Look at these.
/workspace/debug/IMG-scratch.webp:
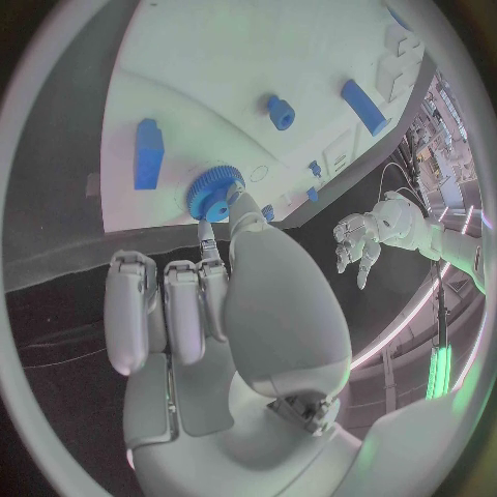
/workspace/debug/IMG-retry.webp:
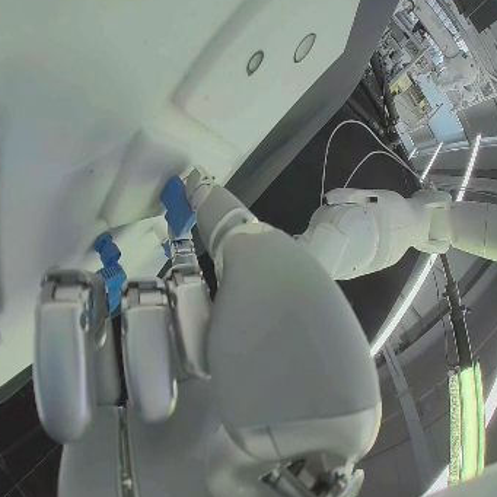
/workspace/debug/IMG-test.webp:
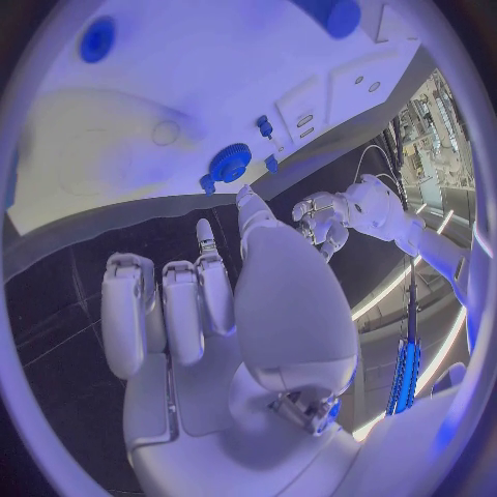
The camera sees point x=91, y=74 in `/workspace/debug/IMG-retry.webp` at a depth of 4.1 cm.
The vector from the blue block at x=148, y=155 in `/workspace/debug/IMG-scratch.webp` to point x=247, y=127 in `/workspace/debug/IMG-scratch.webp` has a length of 5.8 cm.
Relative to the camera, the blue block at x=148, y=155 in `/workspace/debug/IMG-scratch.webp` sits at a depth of 4.5 cm.
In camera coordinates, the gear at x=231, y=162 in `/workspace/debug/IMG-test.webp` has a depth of 16.6 cm.
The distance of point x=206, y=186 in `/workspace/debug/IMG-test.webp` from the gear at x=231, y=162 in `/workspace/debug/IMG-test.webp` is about 5.1 cm.
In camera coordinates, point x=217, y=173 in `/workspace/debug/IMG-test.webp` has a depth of 17.7 cm.
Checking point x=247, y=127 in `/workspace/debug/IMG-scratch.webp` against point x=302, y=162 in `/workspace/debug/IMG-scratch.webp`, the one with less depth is point x=247, y=127 in `/workspace/debug/IMG-scratch.webp`.
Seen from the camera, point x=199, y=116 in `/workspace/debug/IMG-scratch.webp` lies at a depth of 6.5 cm.
